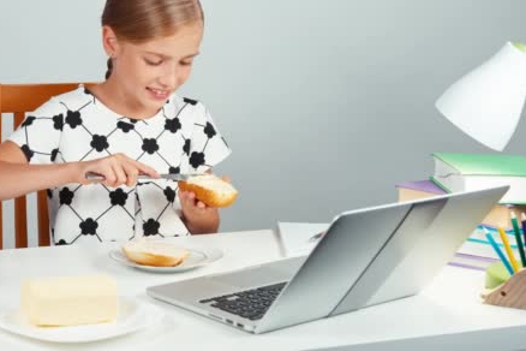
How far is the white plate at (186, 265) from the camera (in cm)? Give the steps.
Edge pixels: (109, 255), (222, 255)
Physical size across the line of sight ≈ 16.6 cm
Size in pixels = 222 - 109 = 113 px
Focal length ≈ 910 px
Distance from the camera = focal length × physical size / size in pixels = 910 × 16.6 / 113 = 133.7 cm
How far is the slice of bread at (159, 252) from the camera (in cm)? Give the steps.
Edge pixels: (121, 247), (187, 257)
Physical size across the line of sight ≈ 9.4 cm
Size in pixels = √((187 - 121)² + (257 - 247)²) = 67 px
Distance from the camera = focal length × physical size / size in pixels = 910 × 9.4 / 67 = 127.7 cm
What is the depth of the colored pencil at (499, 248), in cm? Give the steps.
Edge pixels: (483, 226), (514, 273)
Physical size across the line of sight ≈ 7.4 cm
Size in pixels = √((514 - 483)² + (273 - 226)²) = 56 px
Distance from the camera = focal length × physical size / size in pixels = 910 × 7.4 / 56 = 120.2 cm
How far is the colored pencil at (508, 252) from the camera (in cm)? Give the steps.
Edge pixels: (499, 226), (518, 271)
Physical size across the line of sight ≈ 6.3 cm
Size in pixels = √((518 - 499)² + (271 - 226)²) = 49 px
Distance from the camera = focal length × physical size / size in pixels = 910 × 6.3 / 49 = 117.0 cm
